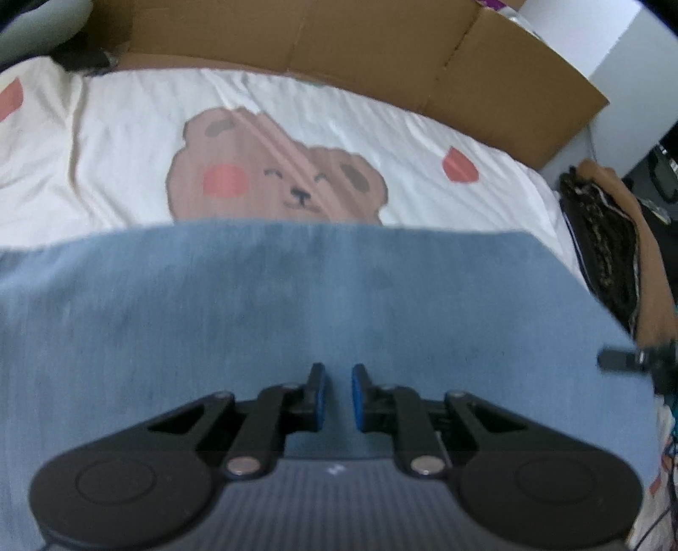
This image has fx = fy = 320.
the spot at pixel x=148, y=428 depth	7 cm
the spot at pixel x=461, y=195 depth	30 cm
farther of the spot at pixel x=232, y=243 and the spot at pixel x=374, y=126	The spot at pixel x=374, y=126
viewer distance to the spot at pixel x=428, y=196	28 cm
